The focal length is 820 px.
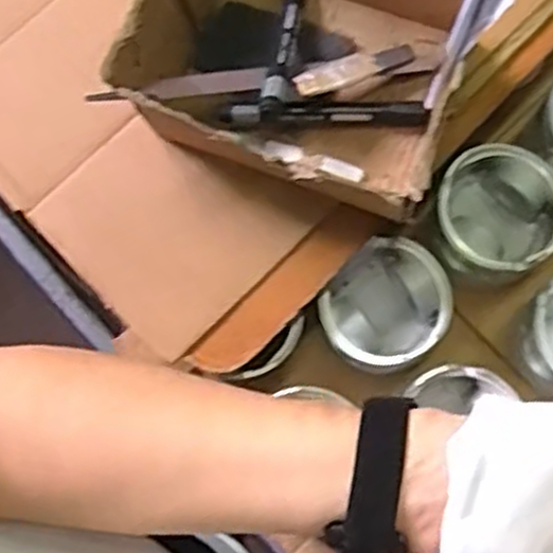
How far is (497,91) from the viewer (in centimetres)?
58.7

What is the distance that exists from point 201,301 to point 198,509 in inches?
9.30

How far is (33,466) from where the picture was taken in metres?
0.35

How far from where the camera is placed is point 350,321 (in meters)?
0.59

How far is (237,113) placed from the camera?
573 mm

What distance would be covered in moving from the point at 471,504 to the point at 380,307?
29.7 cm

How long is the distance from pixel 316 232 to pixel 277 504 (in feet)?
0.86

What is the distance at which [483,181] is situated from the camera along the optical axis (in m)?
0.64

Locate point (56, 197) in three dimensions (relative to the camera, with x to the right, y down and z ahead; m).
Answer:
(-0.157, -0.057, 0.593)

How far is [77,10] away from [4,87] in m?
0.08

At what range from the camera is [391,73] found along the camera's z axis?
1.890 feet

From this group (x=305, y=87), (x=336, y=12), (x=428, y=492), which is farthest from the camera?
(x=336, y=12)

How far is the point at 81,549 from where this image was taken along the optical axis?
1.249 feet

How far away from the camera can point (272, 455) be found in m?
0.35

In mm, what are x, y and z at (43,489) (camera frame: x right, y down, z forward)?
(-96, 88, 349)

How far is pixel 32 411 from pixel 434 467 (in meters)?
0.17

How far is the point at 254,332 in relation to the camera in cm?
56.5

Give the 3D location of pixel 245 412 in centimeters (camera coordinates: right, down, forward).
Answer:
(-1.3, 5.8, 36.0)

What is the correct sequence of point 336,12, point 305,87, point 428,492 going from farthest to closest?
point 336,12, point 305,87, point 428,492

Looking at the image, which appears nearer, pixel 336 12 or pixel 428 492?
pixel 428 492

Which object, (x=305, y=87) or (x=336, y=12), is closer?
(x=305, y=87)

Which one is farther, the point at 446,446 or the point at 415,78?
the point at 415,78

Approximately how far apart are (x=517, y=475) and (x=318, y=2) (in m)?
0.40
